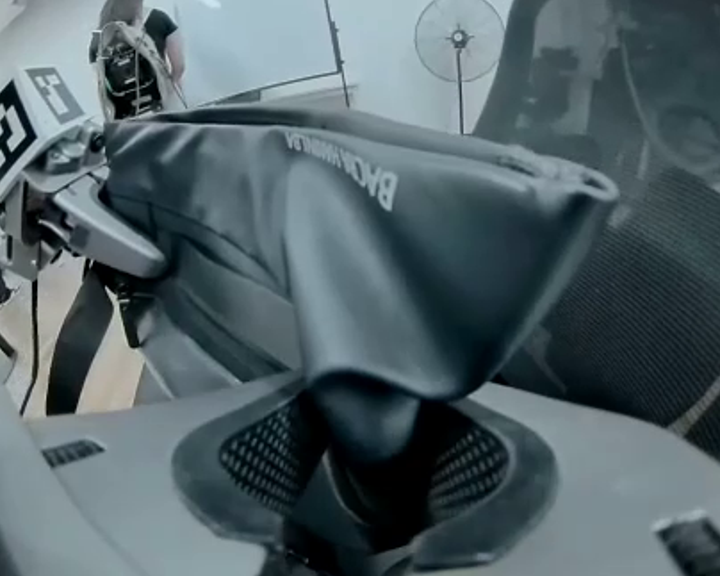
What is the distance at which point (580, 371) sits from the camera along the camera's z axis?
22.7 cm

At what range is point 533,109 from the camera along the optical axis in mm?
242

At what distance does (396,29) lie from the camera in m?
1.787

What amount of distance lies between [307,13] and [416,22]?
1387 mm

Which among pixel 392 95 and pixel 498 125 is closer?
pixel 498 125

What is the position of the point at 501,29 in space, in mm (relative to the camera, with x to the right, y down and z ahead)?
(1226, -2102, 1430)

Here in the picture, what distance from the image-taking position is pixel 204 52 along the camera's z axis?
3.823 ft

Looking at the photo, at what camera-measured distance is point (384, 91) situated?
219.8 centimetres

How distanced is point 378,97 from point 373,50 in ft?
1.527

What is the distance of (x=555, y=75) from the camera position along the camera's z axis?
20.8 centimetres

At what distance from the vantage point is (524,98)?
0.251 metres

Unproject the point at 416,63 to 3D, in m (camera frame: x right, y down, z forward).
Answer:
(0.565, -2.177, 2.021)

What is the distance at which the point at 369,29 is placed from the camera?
5.823 ft

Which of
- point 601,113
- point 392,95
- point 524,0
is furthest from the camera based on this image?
point 392,95

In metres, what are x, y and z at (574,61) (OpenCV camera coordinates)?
(0.248, -0.240, 0.182)

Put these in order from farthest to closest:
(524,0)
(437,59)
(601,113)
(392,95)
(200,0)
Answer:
(392,95) → (437,59) → (200,0) → (524,0) → (601,113)

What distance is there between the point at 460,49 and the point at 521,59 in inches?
93.36

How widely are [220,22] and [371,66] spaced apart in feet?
4.905

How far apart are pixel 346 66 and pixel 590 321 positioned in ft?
9.170

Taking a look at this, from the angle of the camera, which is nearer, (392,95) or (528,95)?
(528,95)

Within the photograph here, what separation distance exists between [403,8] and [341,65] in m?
1.331

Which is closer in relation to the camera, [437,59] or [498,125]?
[498,125]

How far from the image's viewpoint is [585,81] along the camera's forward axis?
0.179m
